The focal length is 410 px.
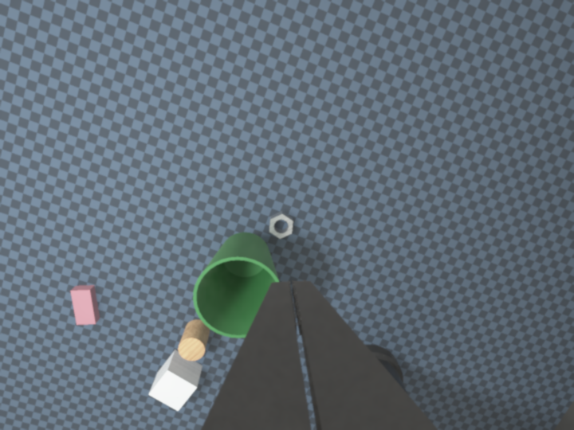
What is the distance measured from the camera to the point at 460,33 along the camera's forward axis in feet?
1.418

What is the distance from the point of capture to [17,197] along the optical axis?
0.461m

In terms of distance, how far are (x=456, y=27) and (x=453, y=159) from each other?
139mm

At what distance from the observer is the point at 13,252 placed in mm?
478

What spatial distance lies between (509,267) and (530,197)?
90mm

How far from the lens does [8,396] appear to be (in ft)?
1.743

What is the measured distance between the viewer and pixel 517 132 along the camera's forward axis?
463 mm

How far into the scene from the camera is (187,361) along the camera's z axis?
51.8 cm

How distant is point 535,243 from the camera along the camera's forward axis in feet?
1.645

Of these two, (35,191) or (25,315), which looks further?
(25,315)

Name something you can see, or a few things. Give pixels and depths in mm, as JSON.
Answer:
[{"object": "block", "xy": [85, 304], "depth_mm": 486}, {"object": "nut", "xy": [281, 232], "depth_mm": 475}, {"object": "cube", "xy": [176, 381], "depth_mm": 487}, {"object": "cup", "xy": [234, 285], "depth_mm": 473}, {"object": "cylinder", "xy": [194, 340], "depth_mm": 473}]

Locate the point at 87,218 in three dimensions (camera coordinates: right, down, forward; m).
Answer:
(-0.229, 0.004, 0.471)

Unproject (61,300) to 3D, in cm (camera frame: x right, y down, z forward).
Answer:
(-27.3, 10.4, 49.7)

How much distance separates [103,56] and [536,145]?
19.05 inches

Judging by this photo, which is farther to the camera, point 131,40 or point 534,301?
point 534,301

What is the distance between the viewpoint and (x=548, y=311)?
52.8 centimetres

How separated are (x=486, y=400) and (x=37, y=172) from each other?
63.6 centimetres

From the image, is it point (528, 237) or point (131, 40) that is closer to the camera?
point (131, 40)
